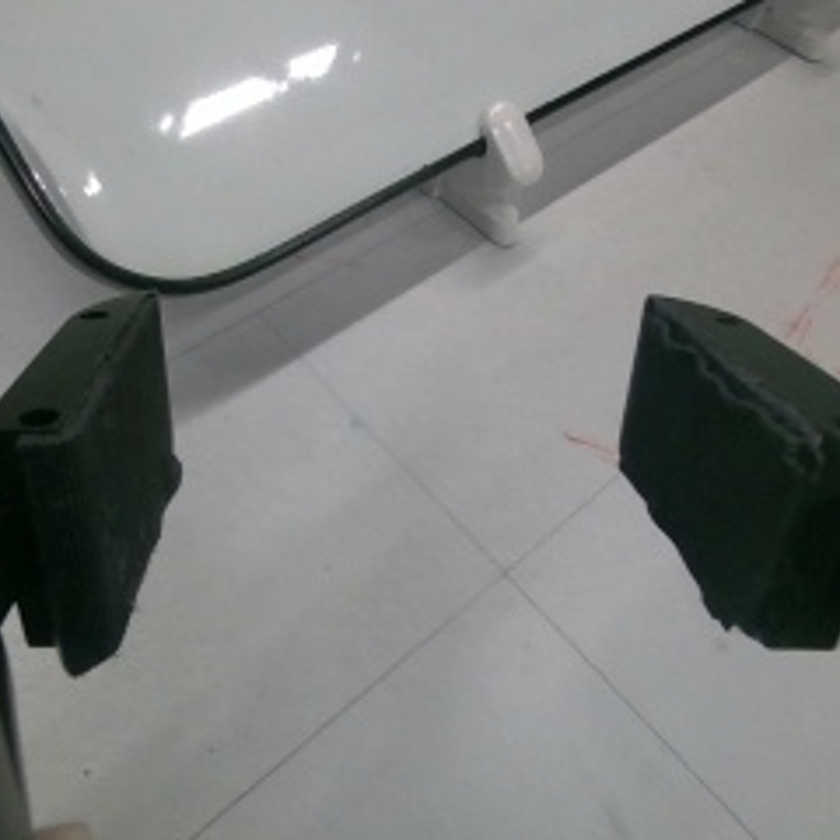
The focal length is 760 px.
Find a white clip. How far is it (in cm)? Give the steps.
Location: (481, 183)
Edge pixels: (470, 222), (531, 132)
Size in pixels = √((531 - 470)² + (222 - 132)²) = 109 px
Real size ≈ 3.1 cm
Depth = focal length × real size / size in pixels = 760 × 3.1 / 109 = 21.6 cm
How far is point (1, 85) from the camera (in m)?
0.148
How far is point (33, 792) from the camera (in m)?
0.137
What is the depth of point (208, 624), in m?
0.157
